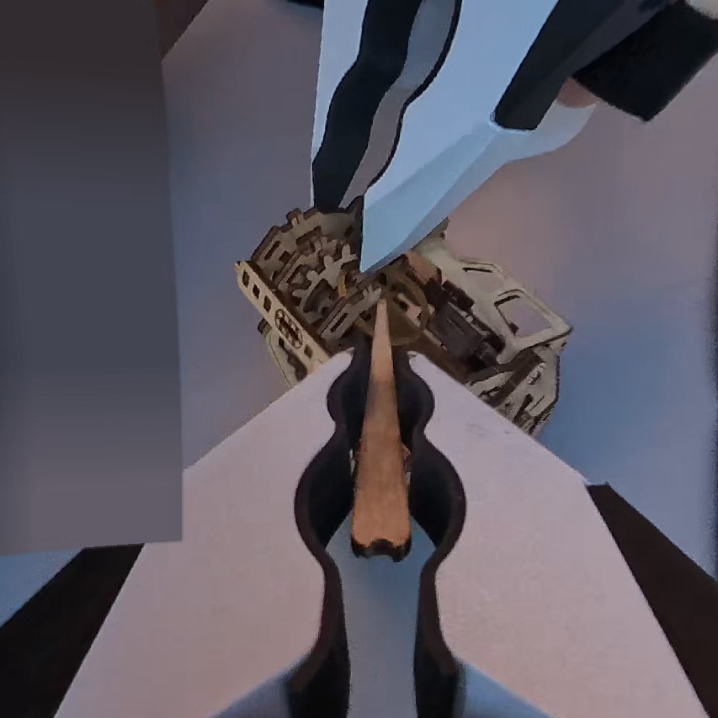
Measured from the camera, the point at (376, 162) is 294 millimeters away.
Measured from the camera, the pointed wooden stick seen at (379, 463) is 109 millimeters away.
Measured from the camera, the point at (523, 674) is 66 millimeters away.
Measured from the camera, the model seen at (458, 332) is 183 millimeters away.
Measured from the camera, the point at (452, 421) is 108 millimeters away.
